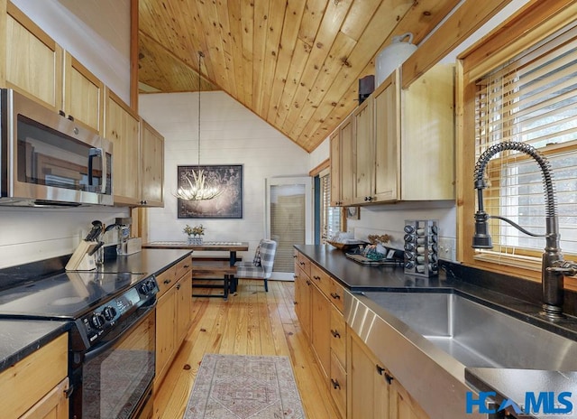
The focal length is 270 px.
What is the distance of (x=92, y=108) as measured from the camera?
5.89 ft

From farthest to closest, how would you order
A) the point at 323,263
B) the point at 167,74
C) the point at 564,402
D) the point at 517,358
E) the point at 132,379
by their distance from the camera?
the point at 167,74 → the point at 323,263 → the point at 132,379 → the point at 517,358 → the point at 564,402

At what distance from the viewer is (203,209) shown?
523cm

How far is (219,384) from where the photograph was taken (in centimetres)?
207

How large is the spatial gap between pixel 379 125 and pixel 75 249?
7.77ft

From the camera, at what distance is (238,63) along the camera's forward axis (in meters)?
3.64

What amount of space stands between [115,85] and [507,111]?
3133mm

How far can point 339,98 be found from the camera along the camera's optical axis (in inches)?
116

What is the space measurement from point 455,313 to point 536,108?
39.2 inches

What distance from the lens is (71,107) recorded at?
1565mm

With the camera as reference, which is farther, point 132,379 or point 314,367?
point 314,367

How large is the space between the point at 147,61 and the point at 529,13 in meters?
5.46

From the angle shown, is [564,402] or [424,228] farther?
[424,228]

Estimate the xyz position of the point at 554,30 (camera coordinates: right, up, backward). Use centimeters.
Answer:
(101, 68, -102)

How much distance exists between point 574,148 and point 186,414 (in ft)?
8.12

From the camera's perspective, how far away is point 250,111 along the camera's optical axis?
5277 millimetres

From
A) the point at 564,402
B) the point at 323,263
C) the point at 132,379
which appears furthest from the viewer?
the point at 323,263

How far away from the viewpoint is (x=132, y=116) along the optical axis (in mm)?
2418

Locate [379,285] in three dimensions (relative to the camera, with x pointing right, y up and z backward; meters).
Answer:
(0.48, -0.40, -1.42)

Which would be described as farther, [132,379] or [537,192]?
[132,379]

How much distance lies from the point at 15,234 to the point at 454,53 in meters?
2.77

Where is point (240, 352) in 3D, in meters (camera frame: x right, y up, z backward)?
(-0.46, -1.35, -2.54)

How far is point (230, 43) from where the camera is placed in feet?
10.7
